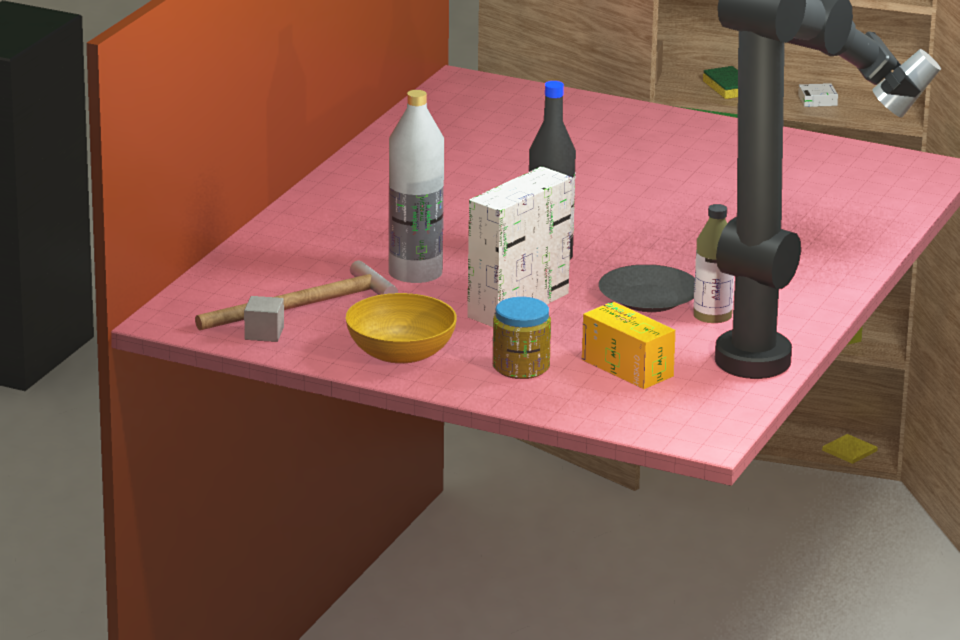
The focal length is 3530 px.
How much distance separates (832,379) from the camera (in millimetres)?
7124

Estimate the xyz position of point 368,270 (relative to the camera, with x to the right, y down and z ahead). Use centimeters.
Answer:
(-17.9, -7.9, 565.7)

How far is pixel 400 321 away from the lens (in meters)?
5.501

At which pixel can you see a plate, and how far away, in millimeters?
[648, 287], 5667 millimeters

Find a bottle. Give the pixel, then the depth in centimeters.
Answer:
(416, 194), 561.1 centimeters

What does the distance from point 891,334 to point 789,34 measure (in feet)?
6.357

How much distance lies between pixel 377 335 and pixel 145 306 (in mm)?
388

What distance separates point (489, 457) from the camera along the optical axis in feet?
23.160

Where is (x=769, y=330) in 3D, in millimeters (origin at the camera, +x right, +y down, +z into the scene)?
(442, 16, 5383)

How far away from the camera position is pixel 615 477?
274.06 inches

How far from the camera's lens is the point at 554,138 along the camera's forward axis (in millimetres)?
5666

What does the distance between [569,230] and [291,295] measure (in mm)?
452

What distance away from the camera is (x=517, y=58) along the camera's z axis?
6.780 meters

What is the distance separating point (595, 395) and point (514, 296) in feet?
0.930

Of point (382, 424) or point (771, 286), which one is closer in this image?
point (771, 286)

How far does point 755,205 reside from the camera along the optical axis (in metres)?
5.279

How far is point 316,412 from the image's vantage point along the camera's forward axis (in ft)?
20.644

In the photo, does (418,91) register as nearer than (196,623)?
Yes

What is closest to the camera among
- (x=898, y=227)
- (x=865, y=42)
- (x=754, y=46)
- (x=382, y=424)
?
(x=754, y=46)
